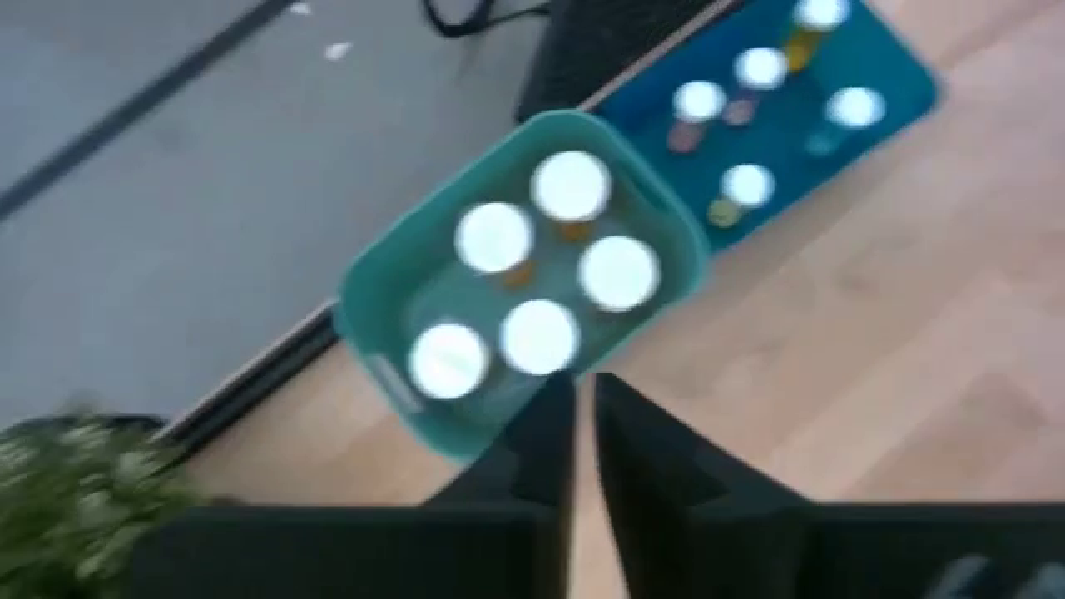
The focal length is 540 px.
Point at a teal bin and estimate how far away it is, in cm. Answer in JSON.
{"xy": [408, 290], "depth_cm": 38.3}
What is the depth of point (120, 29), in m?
1.454
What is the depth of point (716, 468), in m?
0.066
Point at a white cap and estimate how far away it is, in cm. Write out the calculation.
Pixel: (538, 331)
Endpoints: (501, 337), (578, 337)
Apparent size = 578 - 501 = 77 px
Physical size: about 4.5 cm
Depth = focal length * physical size / apparent size = 540 * 4.5 / 77 = 31.6 cm
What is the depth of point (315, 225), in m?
1.311
